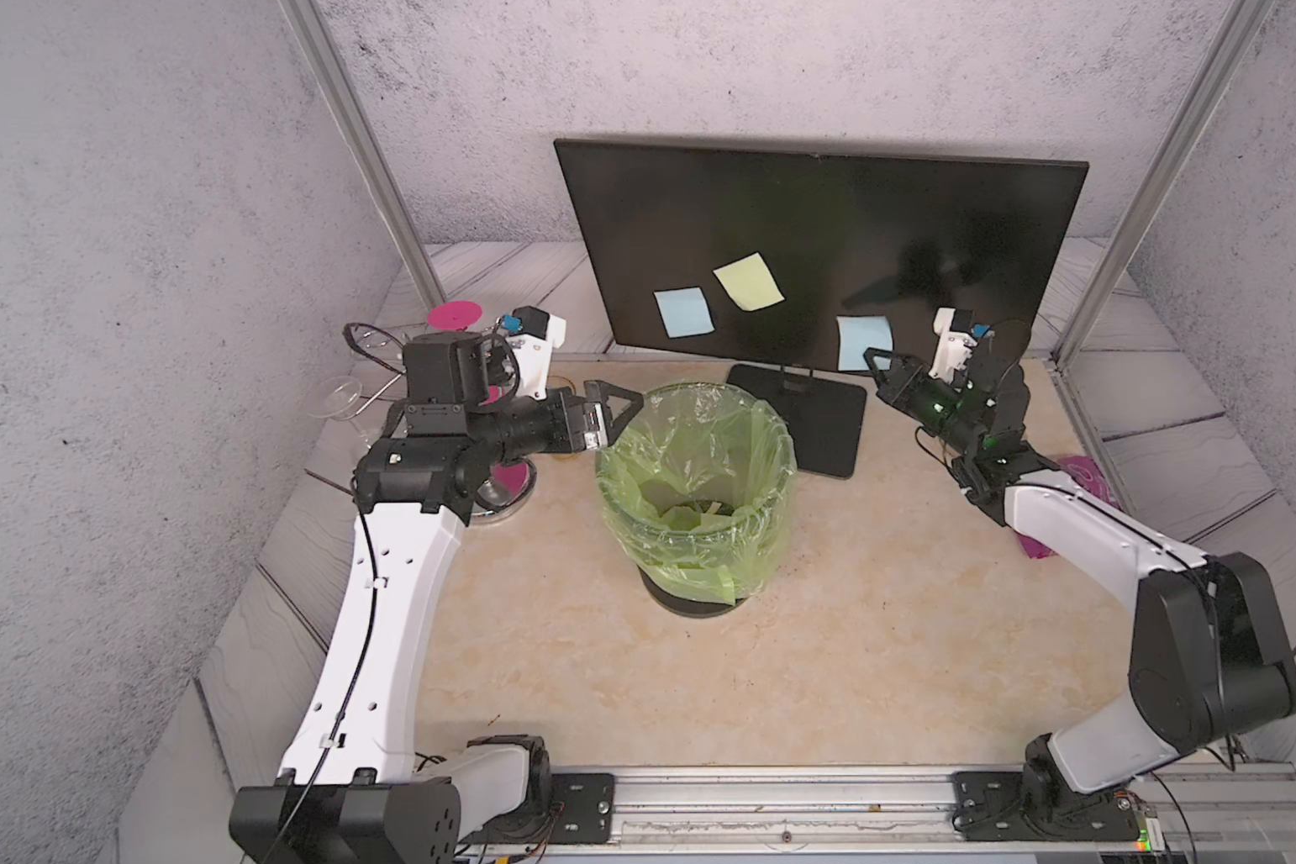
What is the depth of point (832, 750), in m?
0.790
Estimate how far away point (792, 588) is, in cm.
93.2
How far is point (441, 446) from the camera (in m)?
0.490
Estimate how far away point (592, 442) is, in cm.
61.9
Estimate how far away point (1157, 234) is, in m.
1.004
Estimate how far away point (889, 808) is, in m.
0.757
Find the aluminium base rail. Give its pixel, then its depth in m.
(1279, 803), 0.758 m
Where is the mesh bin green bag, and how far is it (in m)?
(695, 476), 0.892 m
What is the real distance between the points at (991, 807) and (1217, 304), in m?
0.728
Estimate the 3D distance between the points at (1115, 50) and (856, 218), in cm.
41.1
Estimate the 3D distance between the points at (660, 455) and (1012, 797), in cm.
58.5
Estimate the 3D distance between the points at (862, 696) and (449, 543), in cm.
59.7
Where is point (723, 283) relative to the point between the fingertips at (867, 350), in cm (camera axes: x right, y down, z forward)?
-19.2, -9.8, 4.5
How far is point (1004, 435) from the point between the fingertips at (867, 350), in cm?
22.4
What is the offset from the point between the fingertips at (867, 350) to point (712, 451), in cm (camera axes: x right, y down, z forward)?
-20.7, 13.6, 3.3
